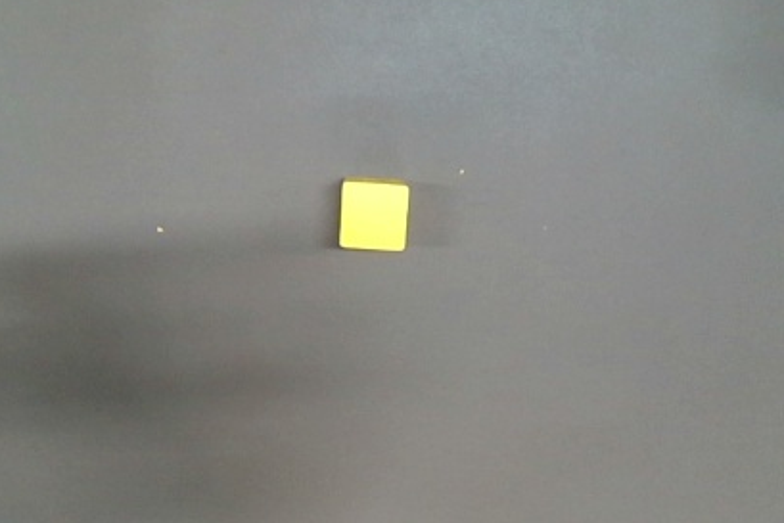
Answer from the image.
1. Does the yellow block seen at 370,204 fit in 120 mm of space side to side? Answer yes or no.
yes
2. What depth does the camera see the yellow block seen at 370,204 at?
55.9 cm
